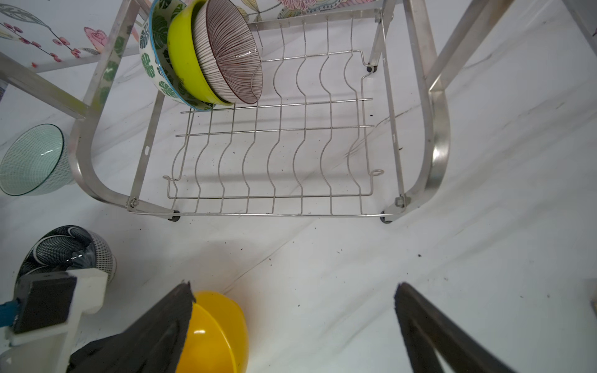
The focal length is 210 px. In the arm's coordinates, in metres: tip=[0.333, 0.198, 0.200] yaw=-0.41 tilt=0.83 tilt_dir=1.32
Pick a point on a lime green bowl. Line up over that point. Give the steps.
Lime green bowl: pixel (184, 55)
Where the gripper would land: (313, 270)
Error right in the picture: about -0.121 m
Error up in the picture: about 0.208 m
Picture right, in the arm's axes = (cos(yaw), sin(yaw)) = (cos(-0.41), sin(-0.41)) = (0.917, -0.399)
Picture up, in the arm's axes = (-sin(yaw), cos(yaw)) = (0.399, 0.917)
Move = error right * picture right + error up * picture up = -0.121 * (0.917, -0.399) + 0.208 * (0.399, 0.917) = (-0.028, 0.239) m
New position = tip + move = (0.333, 0.198) + (-0.028, 0.239) = (0.305, 0.437) m
Length of the move = sqrt((-0.028)^2 + 0.239^2) = 0.241 m
Already lined up (within 0.02 m)? 0.241 >= 0.02, so no
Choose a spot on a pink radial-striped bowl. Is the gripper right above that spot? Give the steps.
Pink radial-striped bowl: pixel (229, 55)
Where the gripper would land: (313, 270)
Error right in the picture: about -0.103 m
Error up in the picture: about 0.269 m
Picture right, in the arm's axes = (cos(yaw), sin(yaw)) = (cos(-0.41), sin(-0.41)) = (0.917, -0.399)
Picture up, in the arm's axes = (-sin(yaw), cos(yaw)) = (0.399, 0.917)
Move = error right * picture right + error up * picture up = -0.103 * (0.917, -0.399) + 0.269 * (0.399, 0.917) = (0.013, 0.288) m
New position = tip + move = (0.333, 0.198) + (0.013, 0.288) = (0.346, 0.486) m
Length of the move = sqrt(0.013^2 + 0.288^2) = 0.288 m
Lined up (within 0.02 m)? 0.288 >= 0.02, so no
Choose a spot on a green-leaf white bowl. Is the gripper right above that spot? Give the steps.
Green-leaf white bowl: pixel (151, 55)
Where the gripper would land: (313, 270)
Error right in the picture: about -0.154 m
Error up in the picture: about 0.207 m
Picture right, in the arm's axes = (cos(yaw), sin(yaw)) = (cos(-0.41), sin(-0.41)) = (0.917, -0.399)
Picture up, in the arm's axes = (-sin(yaw), cos(yaw)) = (0.399, 0.917)
Move = error right * picture right + error up * picture up = -0.154 * (0.917, -0.399) + 0.207 * (0.399, 0.917) = (-0.059, 0.251) m
New position = tip + move = (0.333, 0.198) + (-0.059, 0.251) = (0.274, 0.449) m
Length of the move = sqrt((-0.059)^2 + 0.251^2) = 0.258 m
Lined up (within 0.02 m)? 0.258 >= 0.02, so no
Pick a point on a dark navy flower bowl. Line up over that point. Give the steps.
Dark navy flower bowl: pixel (64, 248)
Where the gripper would land: (313, 270)
Error right in the picture: about -0.349 m
Error up in the picture: about 0.027 m
Picture right, in the arm's axes = (cos(yaw), sin(yaw)) = (cos(-0.41), sin(-0.41)) = (0.917, -0.399)
Picture up, in the arm's axes = (-sin(yaw), cos(yaw)) = (0.399, 0.917)
Move = error right * picture right + error up * picture up = -0.349 * (0.917, -0.399) + 0.027 * (0.399, 0.917) = (-0.309, 0.164) m
New position = tip + move = (0.333, 0.198) + (-0.309, 0.164) = (0.024, 0.362) m
Length of the move = sqrt((-0.309)^2 + 0.164^2) = 0.350 m
Already lined up (within 0.02 m)? 0.350 >= 0.02, so no
